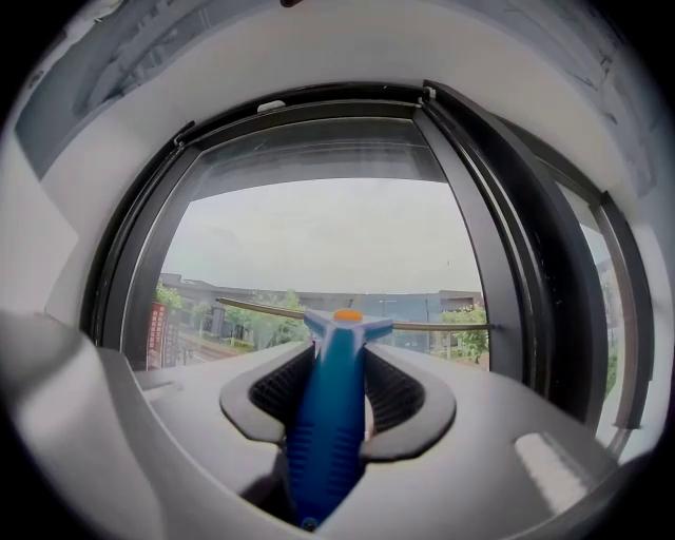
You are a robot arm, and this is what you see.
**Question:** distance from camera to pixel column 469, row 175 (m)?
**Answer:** Roughly 0.181 metres from the viewpoint.

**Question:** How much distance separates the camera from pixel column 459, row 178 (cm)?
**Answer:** Approximately 20.5 centimetres.

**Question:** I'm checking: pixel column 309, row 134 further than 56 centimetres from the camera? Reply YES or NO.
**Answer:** NO.

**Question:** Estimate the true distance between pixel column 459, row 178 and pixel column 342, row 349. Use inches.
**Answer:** Around 11.7 inches, point to point.

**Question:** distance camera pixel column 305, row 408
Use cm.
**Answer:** That's 6.5 centimetres.

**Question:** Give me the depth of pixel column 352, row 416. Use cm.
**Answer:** Approximately 6.1 centimetres.

